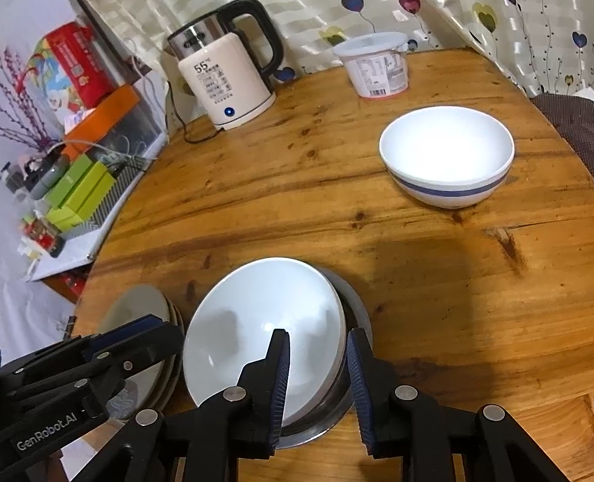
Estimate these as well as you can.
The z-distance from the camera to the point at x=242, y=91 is 50 cm.
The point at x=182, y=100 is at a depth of 71 cm.
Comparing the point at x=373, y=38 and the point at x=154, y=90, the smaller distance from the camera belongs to the point at x=373, y=38.
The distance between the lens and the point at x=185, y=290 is 31 cm.
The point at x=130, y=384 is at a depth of 22 cm.
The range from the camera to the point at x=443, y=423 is 6 cm.
